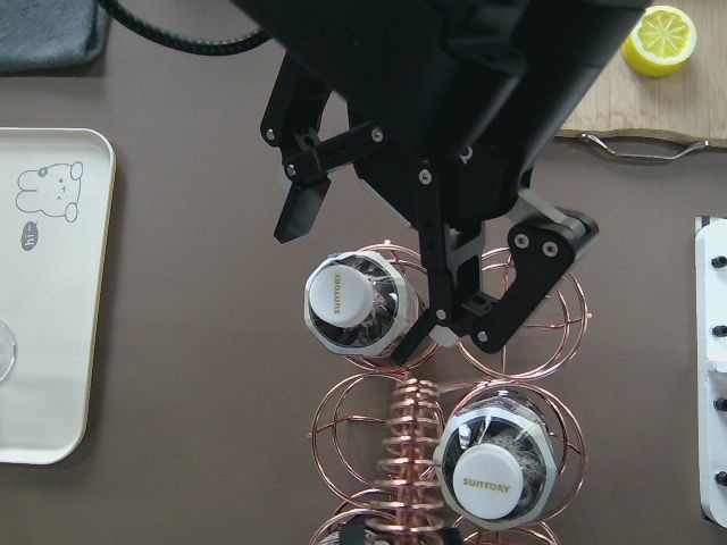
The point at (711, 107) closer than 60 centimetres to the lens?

Yes.

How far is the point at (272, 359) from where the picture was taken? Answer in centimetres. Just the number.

47.1

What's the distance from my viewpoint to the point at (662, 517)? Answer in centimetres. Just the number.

43.7

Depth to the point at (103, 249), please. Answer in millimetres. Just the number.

489

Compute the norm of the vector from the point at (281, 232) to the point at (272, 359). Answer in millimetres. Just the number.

238

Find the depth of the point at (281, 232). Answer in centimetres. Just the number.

25.6

